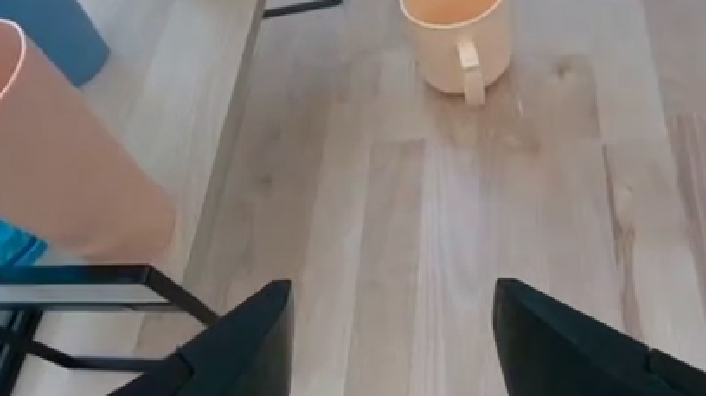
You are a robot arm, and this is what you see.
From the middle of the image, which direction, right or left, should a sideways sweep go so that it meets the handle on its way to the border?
right
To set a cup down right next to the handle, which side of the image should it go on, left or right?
right
